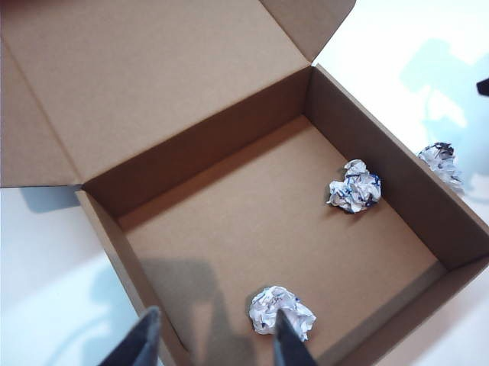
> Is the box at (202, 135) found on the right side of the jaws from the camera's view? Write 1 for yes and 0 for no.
0
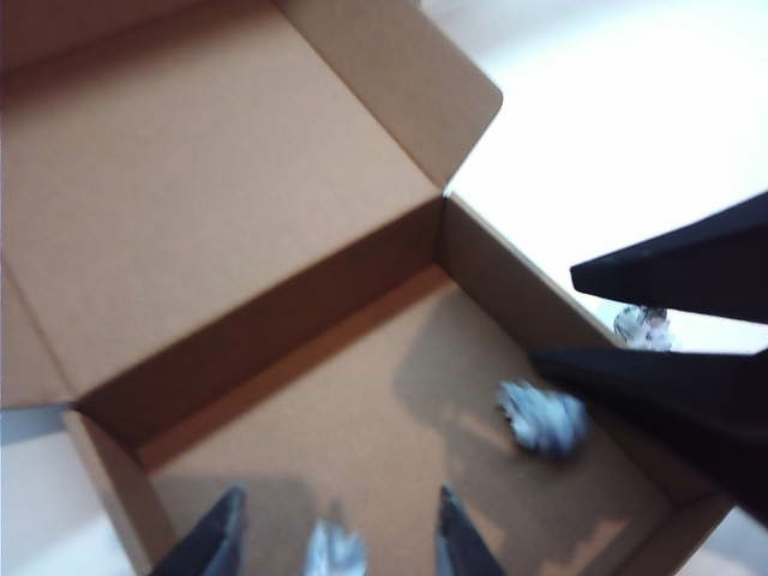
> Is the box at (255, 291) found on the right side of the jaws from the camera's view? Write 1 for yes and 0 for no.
0
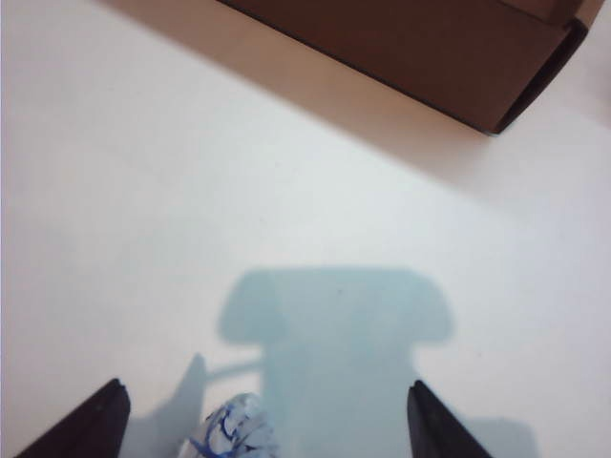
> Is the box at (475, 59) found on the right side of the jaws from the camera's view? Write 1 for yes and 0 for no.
1
